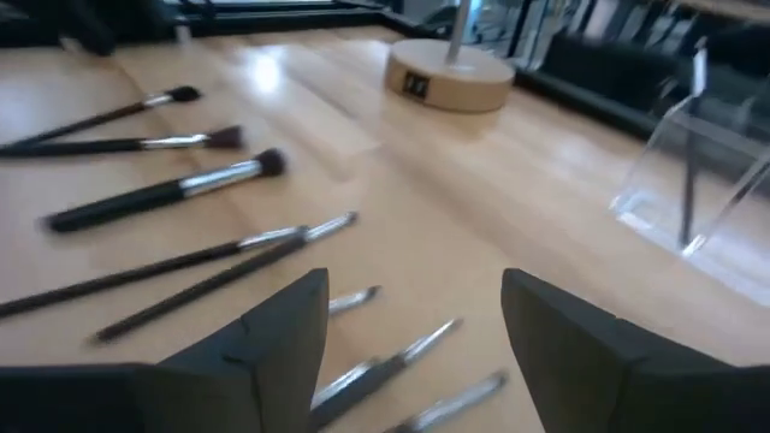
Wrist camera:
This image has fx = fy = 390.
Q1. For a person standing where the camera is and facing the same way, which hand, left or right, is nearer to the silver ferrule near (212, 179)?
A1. Left.

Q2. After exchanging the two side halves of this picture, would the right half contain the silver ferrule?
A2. Yes.

